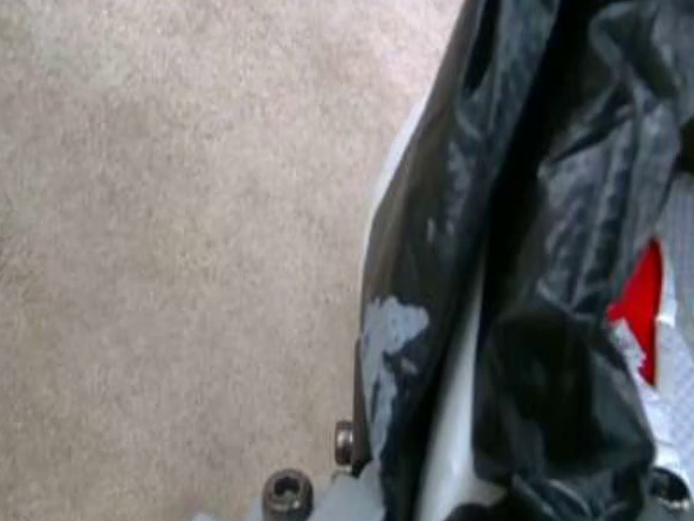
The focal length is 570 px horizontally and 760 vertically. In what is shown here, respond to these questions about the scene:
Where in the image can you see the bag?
(543, 251)

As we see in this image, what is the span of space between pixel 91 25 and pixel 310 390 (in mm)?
315

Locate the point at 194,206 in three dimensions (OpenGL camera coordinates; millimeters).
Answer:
(-134, 35, -521)

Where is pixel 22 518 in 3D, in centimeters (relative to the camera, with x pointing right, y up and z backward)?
(-20.3, -12.2, -36.1)

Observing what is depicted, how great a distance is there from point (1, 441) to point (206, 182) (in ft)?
0.778

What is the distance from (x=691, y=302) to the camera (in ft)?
0.638

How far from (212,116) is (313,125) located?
11.9cm

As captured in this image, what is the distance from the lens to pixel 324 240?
0.586 m

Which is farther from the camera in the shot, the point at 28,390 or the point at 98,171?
the point at 98,171

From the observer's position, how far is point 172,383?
1.459 feet

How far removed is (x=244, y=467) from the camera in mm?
447

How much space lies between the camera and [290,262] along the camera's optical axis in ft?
1.814

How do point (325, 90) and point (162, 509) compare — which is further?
point (325, 90)

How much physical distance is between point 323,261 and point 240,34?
0.215 meters

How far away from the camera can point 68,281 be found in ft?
1.430

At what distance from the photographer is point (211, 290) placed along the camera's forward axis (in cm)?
49.5

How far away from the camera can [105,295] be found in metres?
0.447

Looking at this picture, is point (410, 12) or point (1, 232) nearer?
point (1, 232)
